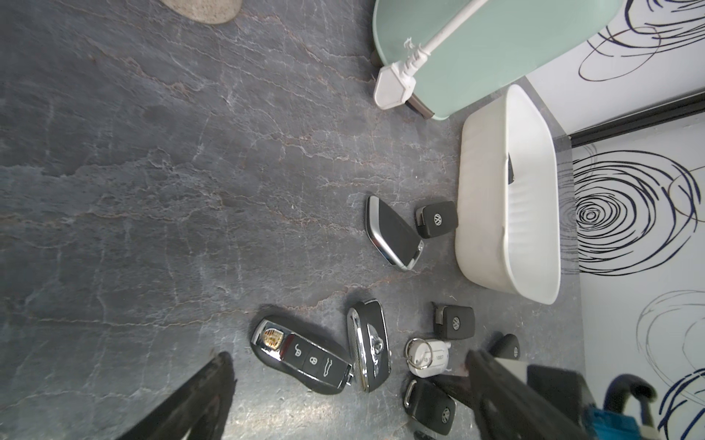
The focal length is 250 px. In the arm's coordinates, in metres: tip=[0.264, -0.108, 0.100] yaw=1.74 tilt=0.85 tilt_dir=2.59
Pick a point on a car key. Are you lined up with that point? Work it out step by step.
Car key: pixel (290, 349)
Where the gripper would land if lowered straight down: (273, 319)
Gap right in the image ≈ 0.010 m
Gap up in the image ≈ -0.018 m
Image right, in the arm's axes = (cos(yaw), sin(yaw)) = (cos(1.74), sin(1.74)) = (-0.168, 0.986)
Image up, in the arm's axes = (-sin(yaw), cos(yaw)) = (-0.986, -0.168)
Move = gap right · image right + gap up · image up = 0.010 · (-0.168, 0.986) + (-0.018) · (-0.986, -0.168) = (0.016, 0.013) m
Goal = tip + move = (0.264, -0.108) + (0.016, 0.013) = (0.280, -0.095) m
Distance to move = √(0.016² + 0.013²) = 0.021 m
Lined up (within 0.02 m)? 0.021 ≥ 0.02, so no
